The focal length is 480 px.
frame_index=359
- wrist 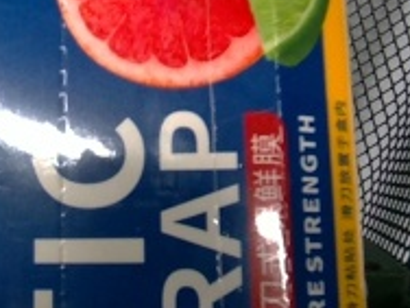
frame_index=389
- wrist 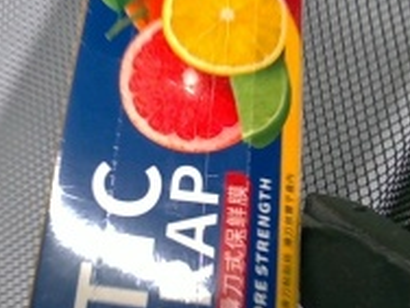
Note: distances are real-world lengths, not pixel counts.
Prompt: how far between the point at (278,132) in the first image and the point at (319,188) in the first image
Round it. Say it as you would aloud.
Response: one centimetre

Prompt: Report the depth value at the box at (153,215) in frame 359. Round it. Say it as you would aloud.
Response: seven centimetres

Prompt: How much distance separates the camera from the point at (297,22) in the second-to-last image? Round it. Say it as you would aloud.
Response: eight centimetres

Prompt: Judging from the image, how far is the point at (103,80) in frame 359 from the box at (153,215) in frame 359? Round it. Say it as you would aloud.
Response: two centimetres

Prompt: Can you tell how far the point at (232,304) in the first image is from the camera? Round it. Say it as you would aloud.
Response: seven centimetres

